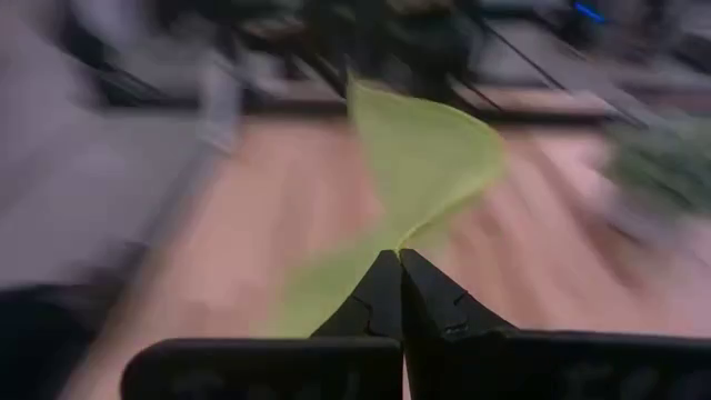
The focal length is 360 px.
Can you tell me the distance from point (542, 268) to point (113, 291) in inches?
16.82

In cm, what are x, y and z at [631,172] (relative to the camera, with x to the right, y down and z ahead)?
(30.6, -3.4, 40.0)

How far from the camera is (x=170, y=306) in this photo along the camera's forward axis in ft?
1.108

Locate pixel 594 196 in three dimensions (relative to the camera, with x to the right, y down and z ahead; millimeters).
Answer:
(337, -10, 509)

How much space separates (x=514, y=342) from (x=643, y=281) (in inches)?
18.24

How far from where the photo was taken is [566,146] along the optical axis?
0.616 metres

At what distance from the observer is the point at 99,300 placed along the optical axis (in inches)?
11.78

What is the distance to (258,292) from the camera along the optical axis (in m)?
0.355

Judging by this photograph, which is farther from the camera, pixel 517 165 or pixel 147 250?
pixel 517 165

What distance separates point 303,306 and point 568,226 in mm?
344

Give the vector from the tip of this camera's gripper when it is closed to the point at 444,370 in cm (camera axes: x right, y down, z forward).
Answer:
(0.4, 1.0, -4.8)

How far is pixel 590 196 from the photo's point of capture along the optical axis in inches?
20.02

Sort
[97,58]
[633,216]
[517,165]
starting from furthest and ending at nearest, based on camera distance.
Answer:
1. [97,58]
2. [517,165]
3. [633,216]

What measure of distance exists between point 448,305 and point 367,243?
13.63 inches

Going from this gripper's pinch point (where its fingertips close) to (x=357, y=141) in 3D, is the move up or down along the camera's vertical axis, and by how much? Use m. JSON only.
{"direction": "up", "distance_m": 0.119}

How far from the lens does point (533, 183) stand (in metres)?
0.524

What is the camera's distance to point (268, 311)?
0.339 meters

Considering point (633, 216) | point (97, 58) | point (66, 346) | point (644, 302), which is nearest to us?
point (66, 346)

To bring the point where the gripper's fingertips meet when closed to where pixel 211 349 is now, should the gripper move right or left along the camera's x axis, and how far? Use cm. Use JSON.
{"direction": "left", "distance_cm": 2.5}

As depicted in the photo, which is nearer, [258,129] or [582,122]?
[258,129]

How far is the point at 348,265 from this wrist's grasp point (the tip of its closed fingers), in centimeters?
28.4

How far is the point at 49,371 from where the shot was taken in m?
0.285

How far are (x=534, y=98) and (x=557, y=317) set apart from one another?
53.1 centimetres

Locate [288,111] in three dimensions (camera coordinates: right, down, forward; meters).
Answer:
(-0.127, -0.167, 0.664)

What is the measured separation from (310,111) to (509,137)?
35.9 centimetres

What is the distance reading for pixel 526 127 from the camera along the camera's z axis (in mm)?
665
